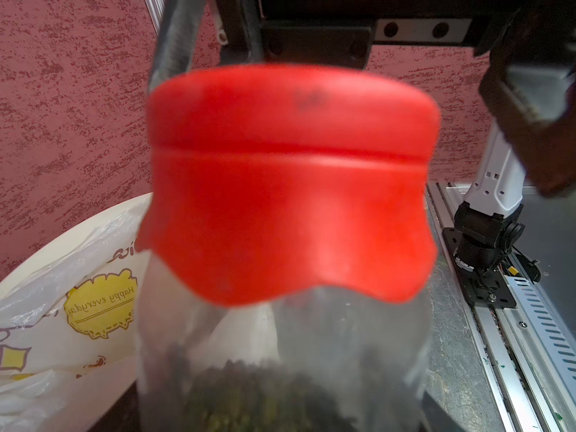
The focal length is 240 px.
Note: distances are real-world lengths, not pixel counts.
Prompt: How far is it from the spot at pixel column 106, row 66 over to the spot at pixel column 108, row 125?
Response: Taking depth into account, the spot at pixel column 106, row 66 and the spot at pixel column 108, row 125 are 12.6 cm apart.

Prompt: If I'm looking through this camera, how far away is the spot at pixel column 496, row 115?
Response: Seen from the camera, the spot at pixel column 496, row 115 lies at a depth of 8.6 cm.

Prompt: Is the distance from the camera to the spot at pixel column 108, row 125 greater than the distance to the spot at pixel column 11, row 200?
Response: Yes.

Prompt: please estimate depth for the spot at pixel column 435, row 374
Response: The spot at pixel column 435, row 374 is at a depth of 38.9 cm.

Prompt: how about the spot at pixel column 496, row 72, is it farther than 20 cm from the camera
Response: No.

